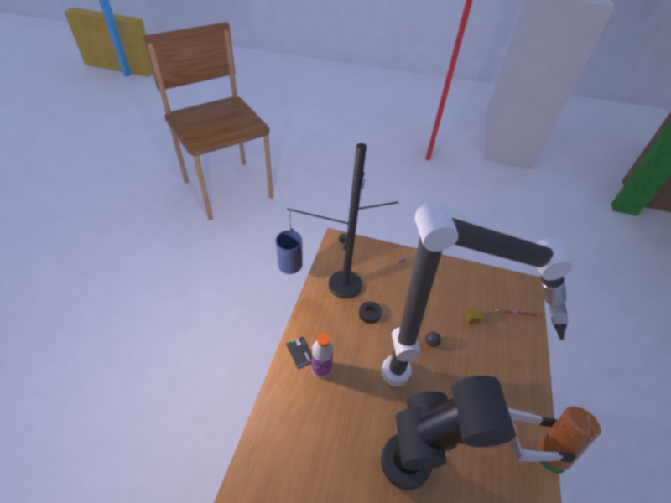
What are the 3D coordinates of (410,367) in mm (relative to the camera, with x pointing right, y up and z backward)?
(195, -302, -1082)

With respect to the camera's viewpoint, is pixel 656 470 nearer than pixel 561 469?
No

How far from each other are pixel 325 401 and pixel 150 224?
5.526 feet

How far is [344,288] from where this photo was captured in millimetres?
1267

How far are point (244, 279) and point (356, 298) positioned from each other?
0.96m

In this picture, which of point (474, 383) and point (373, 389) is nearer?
point (474, 383)

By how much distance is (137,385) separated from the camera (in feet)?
5.53

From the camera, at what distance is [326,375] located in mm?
1077

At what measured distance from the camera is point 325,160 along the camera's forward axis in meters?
2.78

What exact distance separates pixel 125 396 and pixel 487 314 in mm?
1408

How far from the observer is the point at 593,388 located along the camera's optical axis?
1.78 meters

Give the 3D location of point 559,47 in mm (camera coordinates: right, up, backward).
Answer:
(1230, 1120, -2280)

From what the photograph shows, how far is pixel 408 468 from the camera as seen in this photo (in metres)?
0.82

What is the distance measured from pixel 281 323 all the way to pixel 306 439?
37.86 inches

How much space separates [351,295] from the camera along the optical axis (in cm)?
125.2

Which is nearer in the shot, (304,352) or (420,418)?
(420,418)

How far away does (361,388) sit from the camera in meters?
1.07
